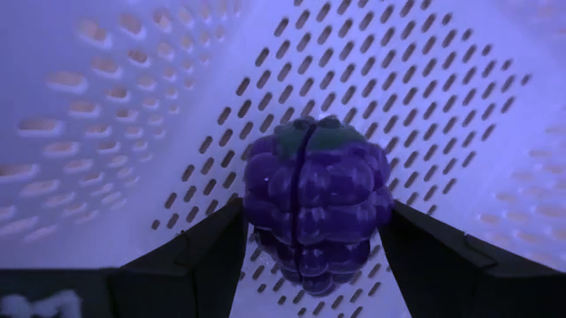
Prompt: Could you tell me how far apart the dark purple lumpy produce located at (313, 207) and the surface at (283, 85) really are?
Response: roughly 59 mm

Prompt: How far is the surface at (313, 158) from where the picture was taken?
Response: roughly 81 mm

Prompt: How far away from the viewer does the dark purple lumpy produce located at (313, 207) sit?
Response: roughly 79 mm

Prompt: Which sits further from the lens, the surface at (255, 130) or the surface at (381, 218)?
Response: the surface at (255, 130)

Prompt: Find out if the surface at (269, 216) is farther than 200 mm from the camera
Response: no

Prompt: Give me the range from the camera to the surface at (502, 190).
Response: roughly 128 mm

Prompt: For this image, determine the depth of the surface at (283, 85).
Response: roughly 117 mm

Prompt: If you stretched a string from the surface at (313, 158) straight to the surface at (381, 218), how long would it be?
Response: roughly 28 mm

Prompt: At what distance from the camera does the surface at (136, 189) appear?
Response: roughly 120 mm

